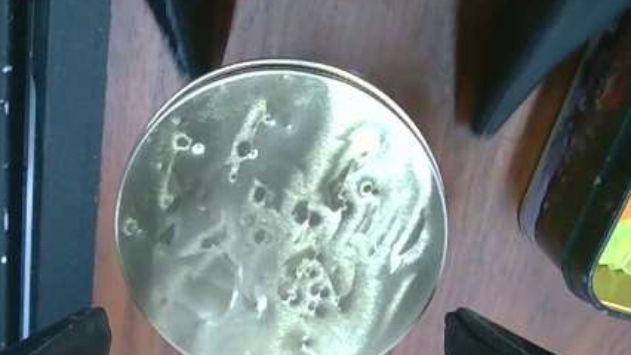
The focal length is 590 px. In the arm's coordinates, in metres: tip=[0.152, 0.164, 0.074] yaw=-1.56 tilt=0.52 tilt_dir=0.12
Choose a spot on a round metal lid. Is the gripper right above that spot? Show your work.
Round metal lid: pixel (282, 215)
Going straight down, the gripper lands at: (272, 320)
Error right in the image ≈ 0.001 m
Error up in the image ≈ 0.028 m
Image right, in the arm's axes = (cos(yaw), sin(yaw)) = (cos(-1.56), sin(-1.56)) = (0.011, -1.000)
Image up, in the arm's axes = (-sin(yaw), cos(yaw)) = (1.000, 0.011)
Move = error right × image right + error up × image up = 0.001 × (0.011, -1.000) + 0.028 × (1.000, 0.011) = (0.028, -0.001) m
Target = tip + move = (0.152, 0.164) + (0.028, -0.001) = (0.180, 0.163) m
Distance to move = √(0.028² + (-0.001)²) = 0.028 m
Lined up (within 0.02 m)? 0.028 ≥ 0.02, so no
